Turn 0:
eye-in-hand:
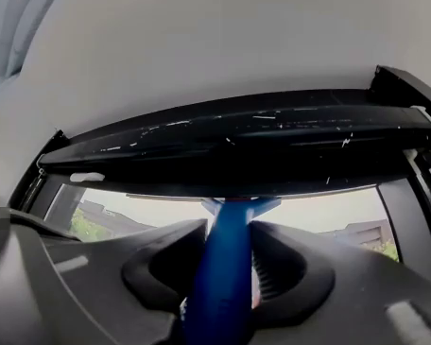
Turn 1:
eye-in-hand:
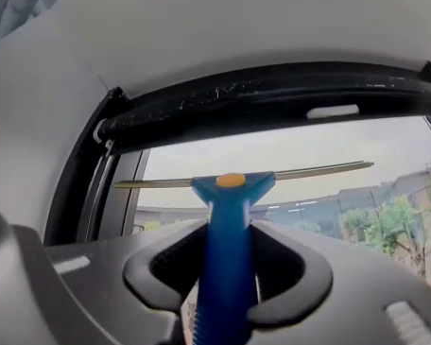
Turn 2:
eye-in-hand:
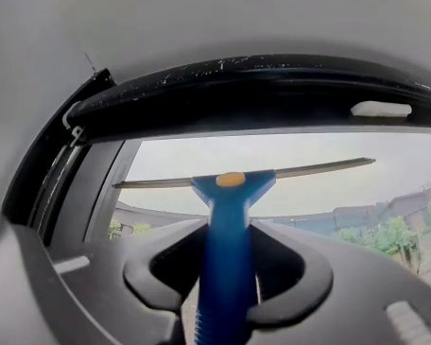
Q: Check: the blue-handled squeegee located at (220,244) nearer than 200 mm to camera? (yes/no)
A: Yes
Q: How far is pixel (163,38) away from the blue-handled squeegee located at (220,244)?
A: The vector from pixel (163,38) to the blue-handled squeegee located at (220,244) has a length of 284 mm.
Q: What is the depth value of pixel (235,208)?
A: The depth of pixel (235,208) is 104 mm.
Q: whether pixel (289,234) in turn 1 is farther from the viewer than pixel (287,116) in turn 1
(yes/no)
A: No
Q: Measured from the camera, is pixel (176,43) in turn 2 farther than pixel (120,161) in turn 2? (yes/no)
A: No
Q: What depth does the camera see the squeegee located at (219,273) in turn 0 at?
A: The estimated depth of the squeegee located at (219,273) in turn 0 from the camera is 73 mm.
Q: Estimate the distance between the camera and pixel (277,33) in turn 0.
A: In camera coordinates, pixel (277,33) in turn 0 has a depth of 110 mm.
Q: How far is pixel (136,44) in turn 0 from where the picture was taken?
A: The camera is separated from pixel (136,44) in turn 0 by 142 mm.
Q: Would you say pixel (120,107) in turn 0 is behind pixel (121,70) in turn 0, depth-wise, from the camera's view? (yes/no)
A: Yes
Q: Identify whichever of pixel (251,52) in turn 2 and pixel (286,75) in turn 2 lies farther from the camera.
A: Of pixel (251,52) in turn 2 and pixel (286,75) in turn 2, the one with the larger depth is pixel (251,52) in turn 2.
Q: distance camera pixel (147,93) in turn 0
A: The estimated depth of pixel (147,93) in turn 0 from the camera is 207 mm.
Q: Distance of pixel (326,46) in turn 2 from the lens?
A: The distance between the lens and pixel (326,46) in turn 2 is 130 mm.
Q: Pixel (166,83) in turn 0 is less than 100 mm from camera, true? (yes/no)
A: No
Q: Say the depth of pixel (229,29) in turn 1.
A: The picture puts pixel (229,29) in turn 1 at a depth of 169 mm.
